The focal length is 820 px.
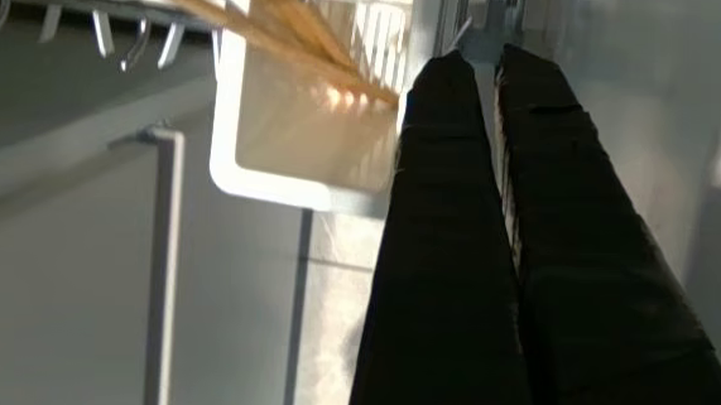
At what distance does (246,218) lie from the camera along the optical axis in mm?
644

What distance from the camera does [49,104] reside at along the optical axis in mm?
423

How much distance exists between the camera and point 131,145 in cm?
46.0

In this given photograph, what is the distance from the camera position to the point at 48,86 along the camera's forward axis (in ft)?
1.472

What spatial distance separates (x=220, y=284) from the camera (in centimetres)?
60.5

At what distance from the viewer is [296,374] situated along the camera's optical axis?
3.163 ft

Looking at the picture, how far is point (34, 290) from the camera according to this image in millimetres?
370

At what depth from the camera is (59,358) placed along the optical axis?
1.311ft

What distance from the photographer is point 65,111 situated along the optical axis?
416mm

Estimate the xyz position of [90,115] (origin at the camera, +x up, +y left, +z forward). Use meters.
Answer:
(0.044, 0.135, 0.421)
